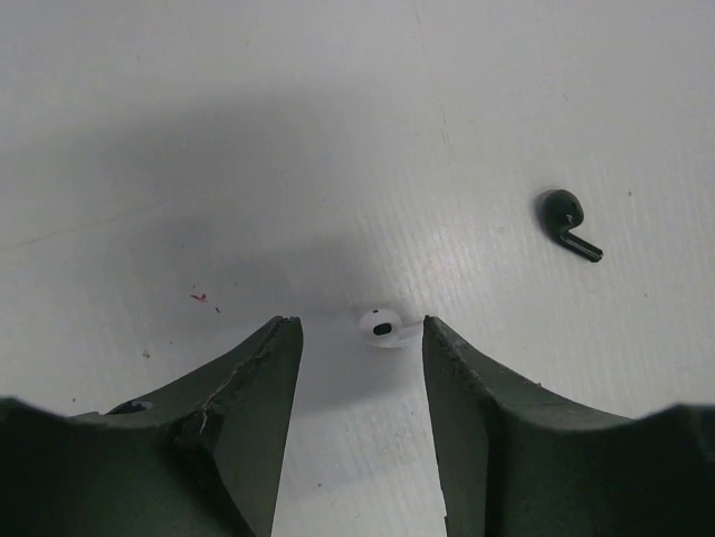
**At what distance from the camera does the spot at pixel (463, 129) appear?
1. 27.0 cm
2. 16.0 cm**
2.

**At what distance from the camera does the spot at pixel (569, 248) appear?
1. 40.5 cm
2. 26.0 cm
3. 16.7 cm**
3.

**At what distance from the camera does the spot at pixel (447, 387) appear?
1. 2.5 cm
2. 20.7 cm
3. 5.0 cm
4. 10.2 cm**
4.

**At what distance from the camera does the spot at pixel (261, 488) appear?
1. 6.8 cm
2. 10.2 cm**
2.

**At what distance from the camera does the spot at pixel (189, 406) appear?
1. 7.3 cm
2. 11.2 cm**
1.

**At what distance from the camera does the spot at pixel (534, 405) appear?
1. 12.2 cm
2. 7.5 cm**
2.

